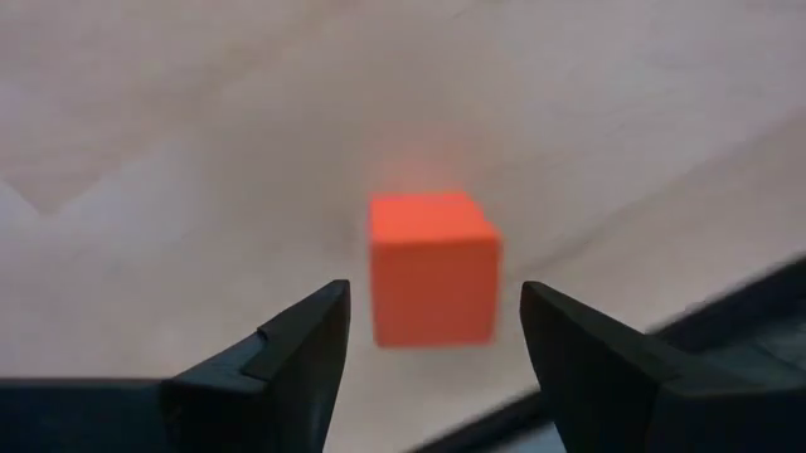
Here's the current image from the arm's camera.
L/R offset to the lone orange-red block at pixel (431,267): 0.4 centimeters to the left
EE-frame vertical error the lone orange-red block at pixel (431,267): 1.6 centimeters up
